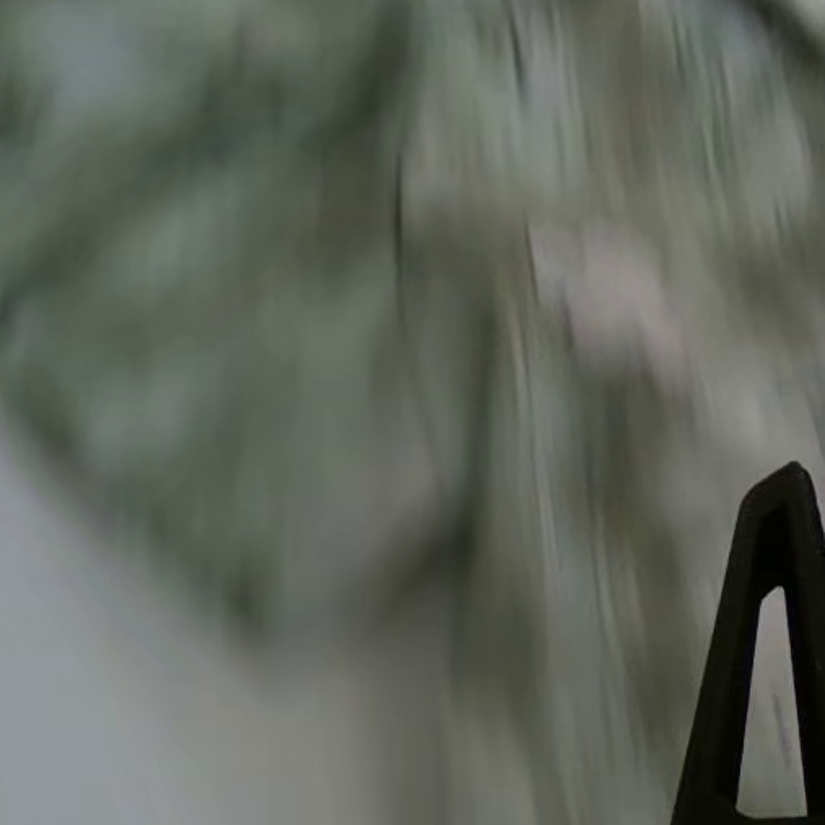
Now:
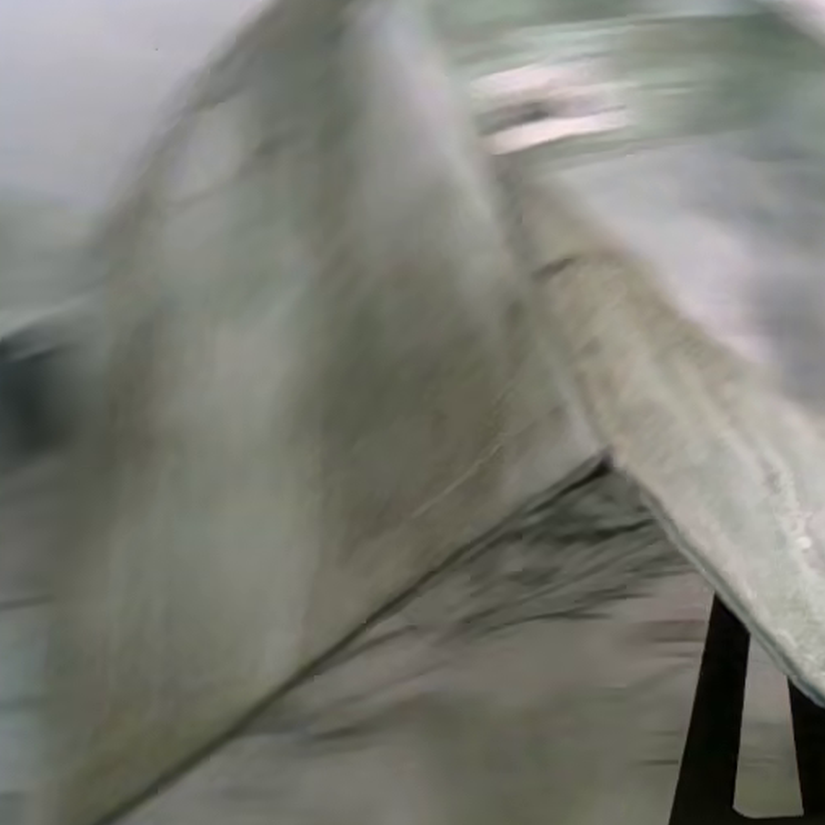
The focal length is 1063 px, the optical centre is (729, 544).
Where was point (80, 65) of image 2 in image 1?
out of view
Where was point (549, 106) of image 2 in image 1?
out of view
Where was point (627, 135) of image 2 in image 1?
out of view
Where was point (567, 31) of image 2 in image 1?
out of view
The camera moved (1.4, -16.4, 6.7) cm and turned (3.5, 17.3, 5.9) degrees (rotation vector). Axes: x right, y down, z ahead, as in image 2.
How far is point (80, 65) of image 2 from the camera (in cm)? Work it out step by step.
Same point in image 1: out of view, so can't triangulate
Depth by eye ≈ 18.5 cm
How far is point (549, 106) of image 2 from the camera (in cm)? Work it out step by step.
Same point in image 1: out of view, so can't triangulate
Depth by eye ≈ 24.1 cm
